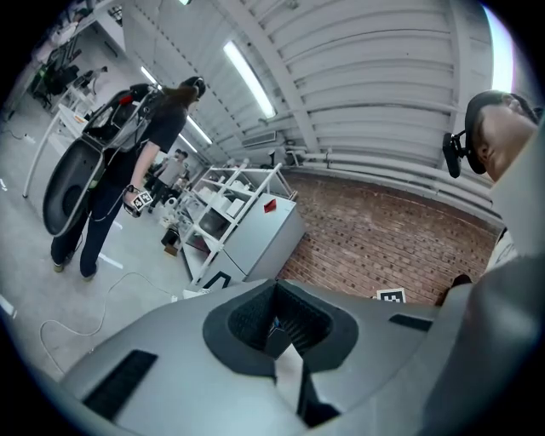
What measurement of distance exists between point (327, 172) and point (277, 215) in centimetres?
143.4

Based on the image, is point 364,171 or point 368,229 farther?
point 364,171

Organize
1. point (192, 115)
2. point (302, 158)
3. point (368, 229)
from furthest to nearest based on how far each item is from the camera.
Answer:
point (192, 115) → point (302, 158) → point (368, 229)

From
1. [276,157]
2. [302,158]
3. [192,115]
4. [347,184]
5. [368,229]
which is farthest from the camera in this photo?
[192,115]

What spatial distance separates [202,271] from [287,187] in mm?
1676

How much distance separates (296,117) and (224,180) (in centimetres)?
192.7

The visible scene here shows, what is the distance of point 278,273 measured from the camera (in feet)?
5.262

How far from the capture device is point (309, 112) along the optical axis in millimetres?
1651

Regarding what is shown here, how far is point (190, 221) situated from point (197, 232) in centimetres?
65.8

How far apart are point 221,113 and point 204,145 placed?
1826 millimetres

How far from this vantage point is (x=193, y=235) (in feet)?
6.952

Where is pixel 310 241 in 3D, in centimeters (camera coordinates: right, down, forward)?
(47.3, 32.5, 166.0)

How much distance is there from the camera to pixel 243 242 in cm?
132.7

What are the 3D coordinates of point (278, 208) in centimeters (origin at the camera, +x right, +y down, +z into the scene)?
(3.5, -9.5, 135.8)

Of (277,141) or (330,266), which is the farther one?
(277,141)

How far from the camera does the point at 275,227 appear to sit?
4.088 ft

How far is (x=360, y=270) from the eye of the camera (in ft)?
3.892

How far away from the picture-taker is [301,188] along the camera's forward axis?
2256 mm

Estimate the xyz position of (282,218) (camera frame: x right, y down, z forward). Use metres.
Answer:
(0.074, 0.013, 1.268)

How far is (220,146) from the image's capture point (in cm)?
401.3

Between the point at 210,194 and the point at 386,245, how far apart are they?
2.925 meters

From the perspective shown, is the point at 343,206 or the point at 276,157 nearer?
the point at 343,206

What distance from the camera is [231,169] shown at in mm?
2589
